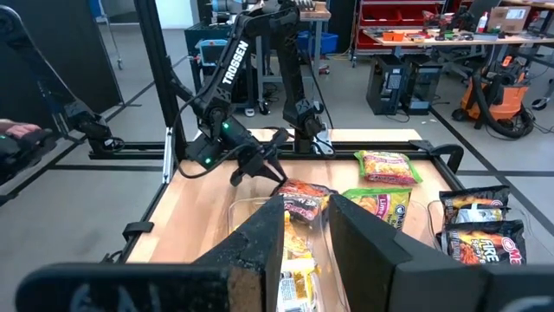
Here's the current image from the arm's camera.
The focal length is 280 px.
How far would I have to move to get from point 52,64 to point 374,126 in a straight line? (Unit: metres)

3.01 m.

How far would I have to move to get from point 465,185 to point 112,82 in a straight line? (Unit: metres)

3.57 m.

How far would I have to move to get from point 90,165 to point 16,31 in a straight line? (Unit: metres)

2.00 m.

